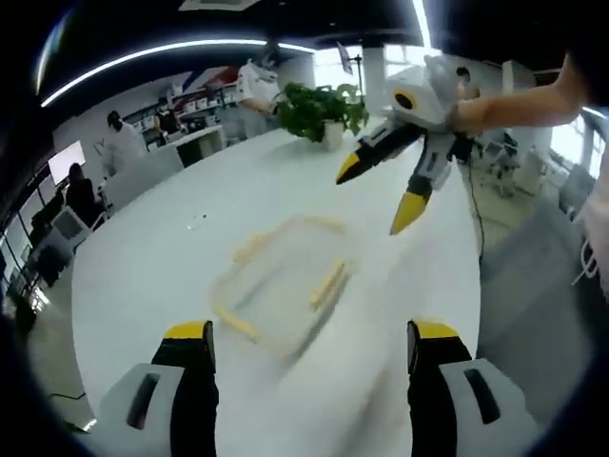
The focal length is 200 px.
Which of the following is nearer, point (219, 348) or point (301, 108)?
point (219, 348)

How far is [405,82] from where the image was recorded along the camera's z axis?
0.142 meters

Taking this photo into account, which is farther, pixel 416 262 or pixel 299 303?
pixel 416 262

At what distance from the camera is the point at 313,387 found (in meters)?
0.166

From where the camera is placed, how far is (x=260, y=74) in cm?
115.6

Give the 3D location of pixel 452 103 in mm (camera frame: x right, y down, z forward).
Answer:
(151, -133, 143)

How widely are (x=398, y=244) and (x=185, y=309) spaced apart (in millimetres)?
368

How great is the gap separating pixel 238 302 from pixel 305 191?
0.324 metres

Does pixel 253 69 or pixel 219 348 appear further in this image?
pixel 253 69

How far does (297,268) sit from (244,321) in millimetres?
116

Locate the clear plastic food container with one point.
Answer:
[281,290]

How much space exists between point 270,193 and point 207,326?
17.77 inches

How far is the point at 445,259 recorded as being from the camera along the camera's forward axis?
0.284 metres

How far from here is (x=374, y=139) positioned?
242 mm

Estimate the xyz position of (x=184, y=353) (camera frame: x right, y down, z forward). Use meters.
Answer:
(-0.055, 0.054, 0.062)

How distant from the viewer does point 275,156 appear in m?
0.782

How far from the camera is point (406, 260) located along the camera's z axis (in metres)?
0.295

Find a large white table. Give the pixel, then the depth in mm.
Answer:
[182, 268], 323 mm

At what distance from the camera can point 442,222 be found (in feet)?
1.175

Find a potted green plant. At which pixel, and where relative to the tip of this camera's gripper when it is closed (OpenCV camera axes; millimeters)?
[318, 109], offset (30, -476, 512)
